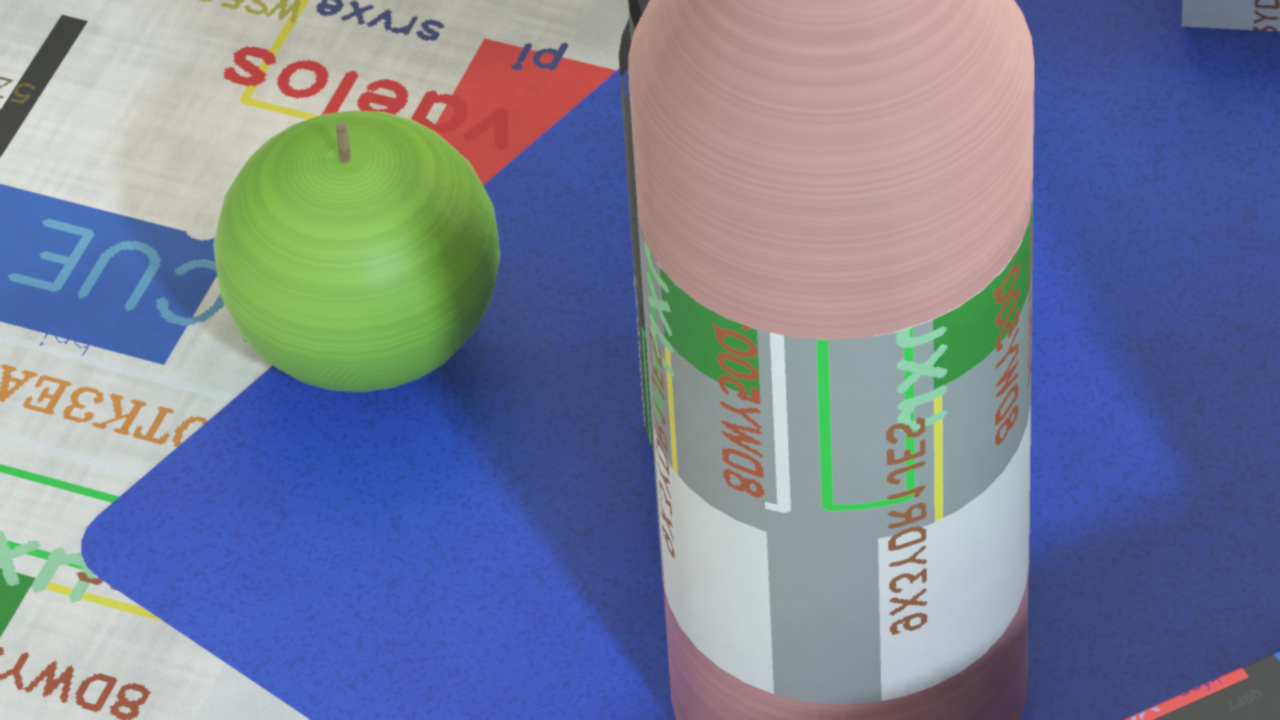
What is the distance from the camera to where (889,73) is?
3.148ft

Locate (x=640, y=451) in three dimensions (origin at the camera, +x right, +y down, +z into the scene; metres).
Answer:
(0.000, 0.020, 1.178)

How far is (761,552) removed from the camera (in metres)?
1.047

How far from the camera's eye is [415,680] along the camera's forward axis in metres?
1.138

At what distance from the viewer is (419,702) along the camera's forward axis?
1.134 m

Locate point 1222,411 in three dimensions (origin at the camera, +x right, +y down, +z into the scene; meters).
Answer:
(0.129, 0.011, 1.178)

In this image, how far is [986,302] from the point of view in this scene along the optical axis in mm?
1006

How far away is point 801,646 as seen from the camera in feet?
3.494

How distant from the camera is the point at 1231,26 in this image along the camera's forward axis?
49.47 inches

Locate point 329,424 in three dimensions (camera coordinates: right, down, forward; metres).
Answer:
(-0.069, 0.014, 1.188)

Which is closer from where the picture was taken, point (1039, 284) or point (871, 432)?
point (871, 432)

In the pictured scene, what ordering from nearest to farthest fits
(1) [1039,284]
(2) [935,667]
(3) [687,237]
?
1. (3) [687,237]
2. (2) [935,667]
3. (1) [1039,284]

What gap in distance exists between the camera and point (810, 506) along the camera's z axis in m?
1.032

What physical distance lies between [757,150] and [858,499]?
93mm

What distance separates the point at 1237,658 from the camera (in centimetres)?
113.1

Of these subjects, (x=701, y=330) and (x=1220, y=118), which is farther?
(x=1220, y=118)

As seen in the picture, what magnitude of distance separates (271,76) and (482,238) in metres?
0.116

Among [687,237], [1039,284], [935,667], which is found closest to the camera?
[687,237]

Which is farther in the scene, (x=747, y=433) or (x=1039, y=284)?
(x=1039, y=284)

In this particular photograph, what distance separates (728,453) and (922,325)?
0.055m

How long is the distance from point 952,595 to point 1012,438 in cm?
3.6

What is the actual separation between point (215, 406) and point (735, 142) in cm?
25.7

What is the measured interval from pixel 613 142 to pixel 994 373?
0.778ft
